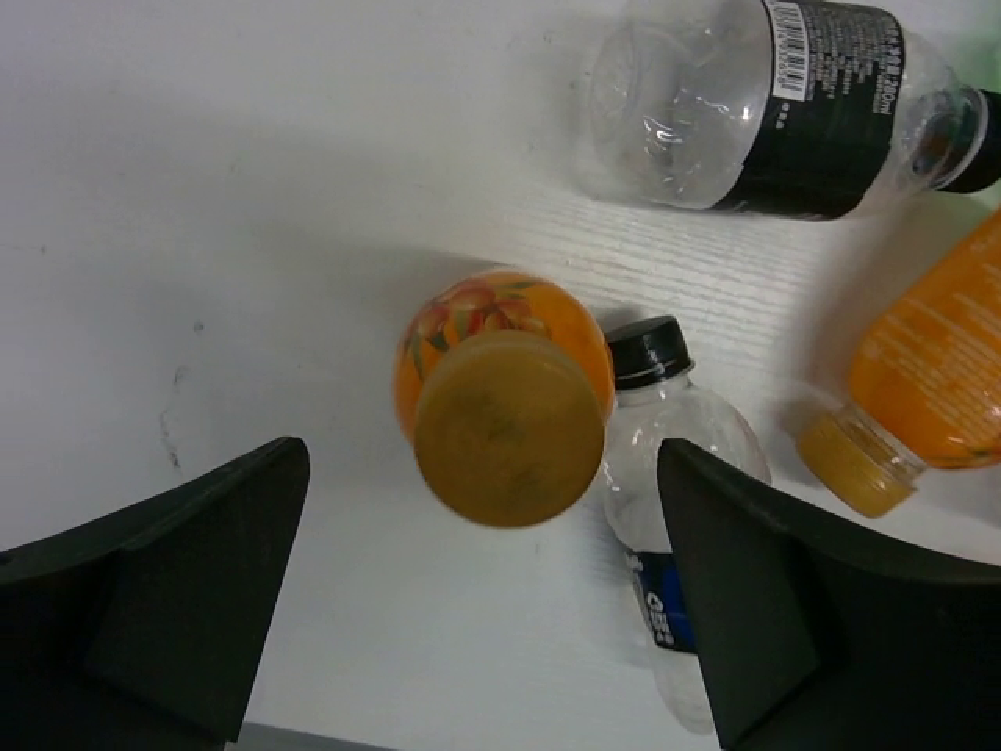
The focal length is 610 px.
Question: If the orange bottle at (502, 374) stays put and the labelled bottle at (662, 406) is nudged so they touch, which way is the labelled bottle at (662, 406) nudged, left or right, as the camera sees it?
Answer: left

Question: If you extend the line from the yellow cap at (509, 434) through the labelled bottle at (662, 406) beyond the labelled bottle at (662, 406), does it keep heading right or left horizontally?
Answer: right

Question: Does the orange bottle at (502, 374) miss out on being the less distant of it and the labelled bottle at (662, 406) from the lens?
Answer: no

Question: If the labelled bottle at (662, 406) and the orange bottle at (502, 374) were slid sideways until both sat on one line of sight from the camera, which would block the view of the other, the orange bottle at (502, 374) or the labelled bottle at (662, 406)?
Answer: the orange bottle

